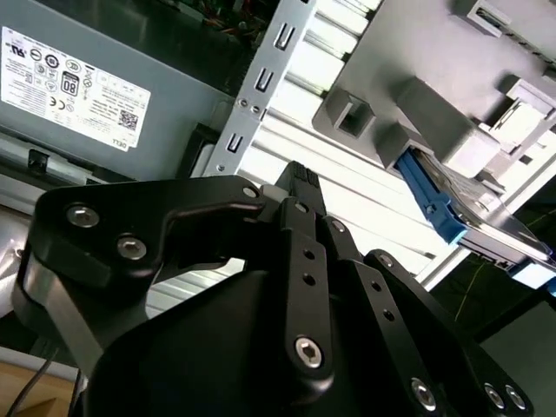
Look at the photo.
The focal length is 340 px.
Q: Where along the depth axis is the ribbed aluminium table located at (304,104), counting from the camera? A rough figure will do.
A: 0.35 m
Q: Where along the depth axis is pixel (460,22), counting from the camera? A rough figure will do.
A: 0.30 m
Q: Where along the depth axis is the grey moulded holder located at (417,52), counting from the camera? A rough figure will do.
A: 0.31 m
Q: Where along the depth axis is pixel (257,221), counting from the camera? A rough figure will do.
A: 0.11 m
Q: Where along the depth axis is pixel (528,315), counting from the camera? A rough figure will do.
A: 1.58 m
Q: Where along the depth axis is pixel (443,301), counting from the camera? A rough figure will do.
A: 1.62 m
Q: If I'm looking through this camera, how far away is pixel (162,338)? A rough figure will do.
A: 0.06 m
